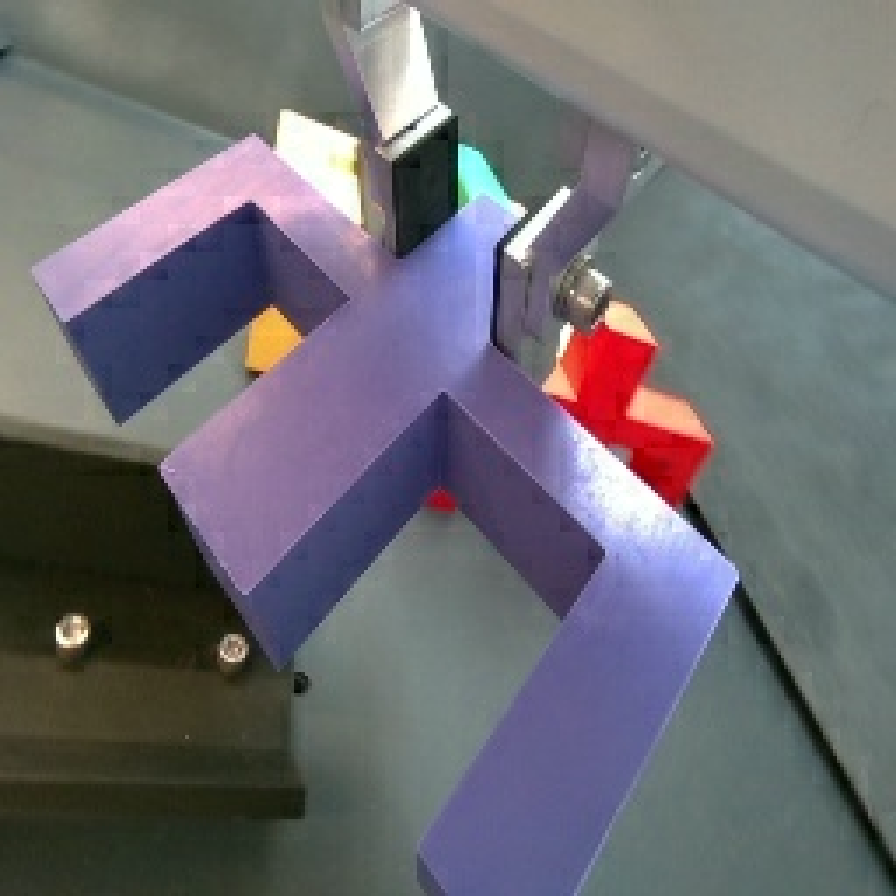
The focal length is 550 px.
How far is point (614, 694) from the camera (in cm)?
9.4
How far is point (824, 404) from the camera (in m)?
0.37
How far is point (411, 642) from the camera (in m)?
0.24
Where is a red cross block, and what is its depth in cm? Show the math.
Position in the image: (600, 379)
Opposite edges: (573, 336), (705, 456)
Size in the image = √((705 - 573)² + (456 - 336)²) = 178 px
Physical size ≈ 9.8 cm
Depth = focal length × physical size / size in the image = 550 × 9.8 / 178 = 30.3 cm
